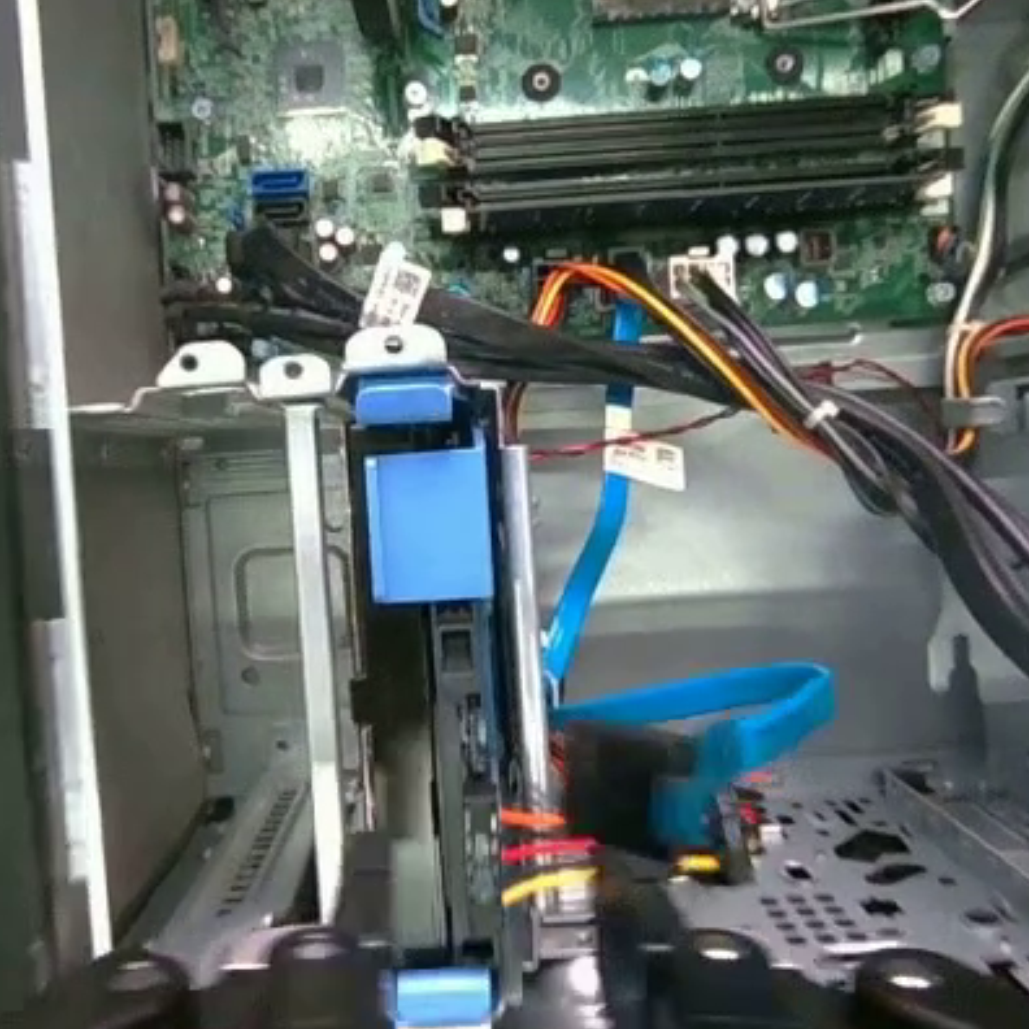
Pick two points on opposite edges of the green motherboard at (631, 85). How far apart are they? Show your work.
Actual size ~ 24.6 cm
Opposite edges: (154, 85), (944, 85)
Apparent size = 944 - 154 = 790 px
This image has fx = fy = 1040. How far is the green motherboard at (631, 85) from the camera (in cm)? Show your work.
Depth = focal length * actual size / apparent size = 1040 * 24.6 / 790 = 32.4 cm
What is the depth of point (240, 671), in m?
0.34
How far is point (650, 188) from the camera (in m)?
0.31
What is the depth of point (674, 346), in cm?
27.7
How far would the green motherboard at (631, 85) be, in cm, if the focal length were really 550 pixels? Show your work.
Depth = focal length * actual size / apparent size = 550 * 24.6 / 790 = 17.1 cm
